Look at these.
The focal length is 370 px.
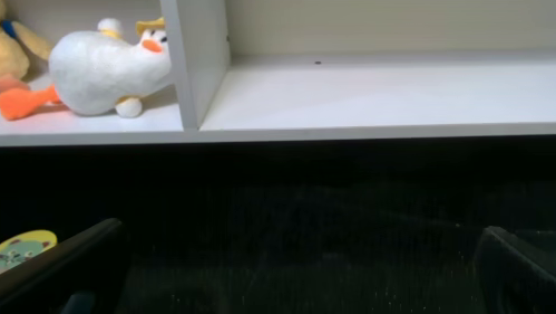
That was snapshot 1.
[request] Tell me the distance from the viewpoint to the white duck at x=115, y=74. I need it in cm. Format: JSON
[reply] {"value_cm": 32.0}
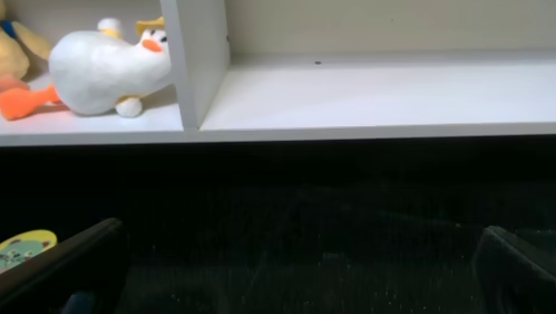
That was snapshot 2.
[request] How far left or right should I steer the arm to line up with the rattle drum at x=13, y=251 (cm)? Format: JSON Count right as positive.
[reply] {"right_cm": -24.4}
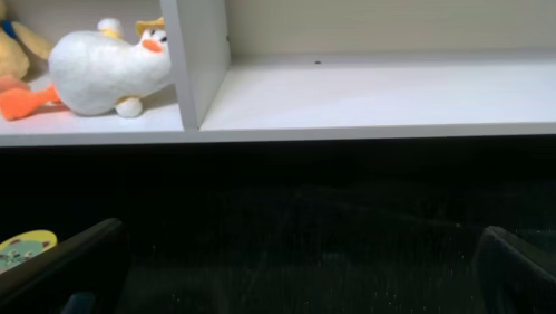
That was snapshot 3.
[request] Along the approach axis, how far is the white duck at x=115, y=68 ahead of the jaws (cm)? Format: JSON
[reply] {"value_cm": 22.5}
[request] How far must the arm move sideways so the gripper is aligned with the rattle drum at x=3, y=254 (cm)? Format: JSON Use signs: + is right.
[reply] {"right_cm": -25.2}
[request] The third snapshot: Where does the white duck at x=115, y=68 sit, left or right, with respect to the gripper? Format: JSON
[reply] {"value": "left"}
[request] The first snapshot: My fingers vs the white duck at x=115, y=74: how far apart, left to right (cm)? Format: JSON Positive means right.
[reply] {"right_cm": -16.9}
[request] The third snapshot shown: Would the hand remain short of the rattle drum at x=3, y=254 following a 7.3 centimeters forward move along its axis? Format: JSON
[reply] {"value": true}
